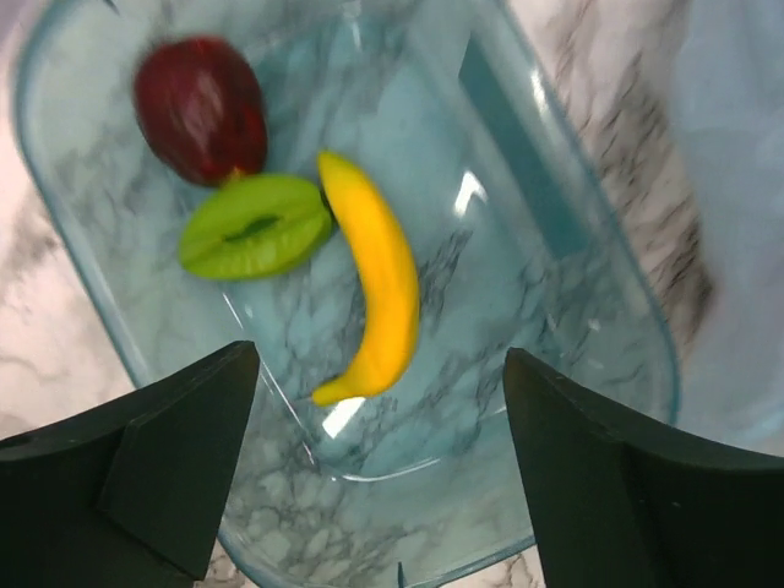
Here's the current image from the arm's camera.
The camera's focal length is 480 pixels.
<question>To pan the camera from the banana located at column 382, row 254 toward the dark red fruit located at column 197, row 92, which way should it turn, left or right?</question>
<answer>left</answer>
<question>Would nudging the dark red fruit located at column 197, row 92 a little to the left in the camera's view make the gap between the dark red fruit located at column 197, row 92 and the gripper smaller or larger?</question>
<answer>larger</answer>
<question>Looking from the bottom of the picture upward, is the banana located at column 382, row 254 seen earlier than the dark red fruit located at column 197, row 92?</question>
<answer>yes</answer>
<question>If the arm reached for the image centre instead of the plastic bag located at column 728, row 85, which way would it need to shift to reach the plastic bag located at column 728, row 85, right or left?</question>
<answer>right</answer>
